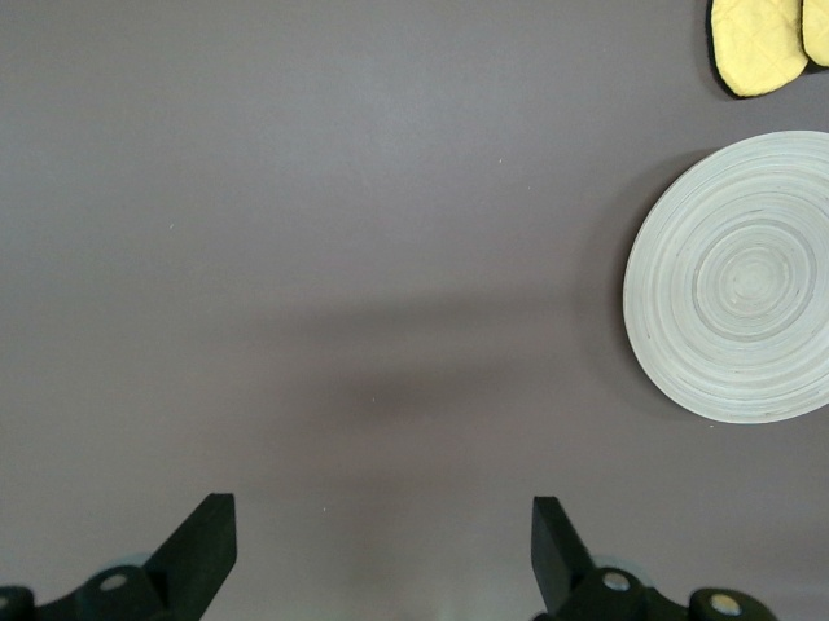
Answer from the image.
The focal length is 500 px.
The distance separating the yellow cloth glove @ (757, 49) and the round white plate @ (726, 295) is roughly 236 mm.
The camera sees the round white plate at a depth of 523 mm.
